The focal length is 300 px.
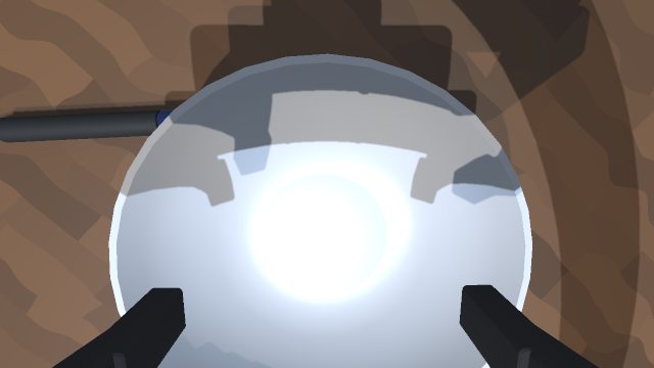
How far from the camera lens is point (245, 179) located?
161 millimetres

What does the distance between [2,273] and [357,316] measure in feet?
0.696

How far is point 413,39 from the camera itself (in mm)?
158

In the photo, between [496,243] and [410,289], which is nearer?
[496,243]

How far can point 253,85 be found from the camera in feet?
0.391

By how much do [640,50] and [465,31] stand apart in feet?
0.318

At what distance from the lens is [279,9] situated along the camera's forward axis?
15.4 centimetres

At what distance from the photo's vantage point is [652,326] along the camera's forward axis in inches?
7.75

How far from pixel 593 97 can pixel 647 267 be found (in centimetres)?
11.5

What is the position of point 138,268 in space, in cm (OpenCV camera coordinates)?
(-8.5, 3.8, 13.5)

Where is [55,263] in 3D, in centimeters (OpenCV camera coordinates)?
(-16.1, 4.7, 17.8)

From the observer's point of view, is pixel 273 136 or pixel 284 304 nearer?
pixel 273 136

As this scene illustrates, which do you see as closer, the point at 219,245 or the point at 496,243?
the point at 496,243

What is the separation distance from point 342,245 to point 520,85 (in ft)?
0.436

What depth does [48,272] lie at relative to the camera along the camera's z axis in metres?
0.179

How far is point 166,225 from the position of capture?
143 millimetres

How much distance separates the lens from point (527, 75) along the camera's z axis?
0.164m
